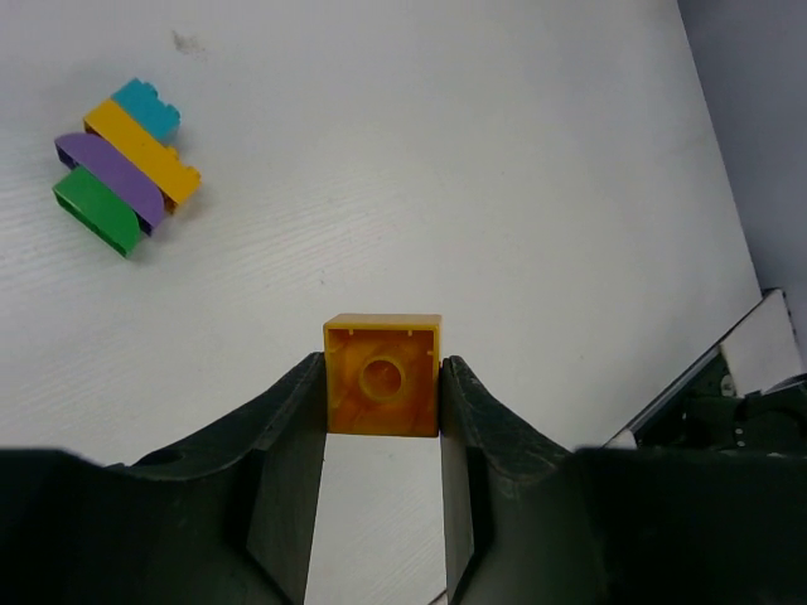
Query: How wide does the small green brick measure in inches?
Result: Around 0.9 inches
